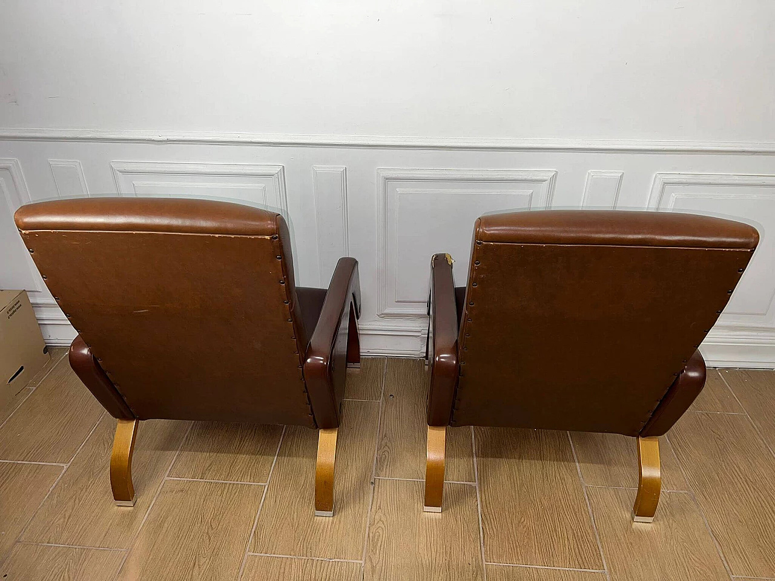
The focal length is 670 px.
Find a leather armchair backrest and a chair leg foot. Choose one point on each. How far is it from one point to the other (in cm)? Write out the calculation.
Leather armchair backrest: at (590, 315), depth ≈ 142.9 cm
Chair leg foot: at (324, 472), depth ≈ 177.7 cm
Difference across the image ≈ 74.0 cm
Depth difference = 177.7 − 142.9 = 34.8 cm
Straight-line distance = √(difference across the image² + depth difference²) = √(74.0² + 34.8²) = 81.8 cm
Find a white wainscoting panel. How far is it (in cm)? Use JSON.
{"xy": [439, 224], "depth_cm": 214.4}
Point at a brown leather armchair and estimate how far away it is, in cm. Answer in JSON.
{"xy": [196, 318], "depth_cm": 149.0}
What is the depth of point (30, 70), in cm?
196.3
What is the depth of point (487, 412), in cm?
172.5
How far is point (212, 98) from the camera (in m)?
1.963
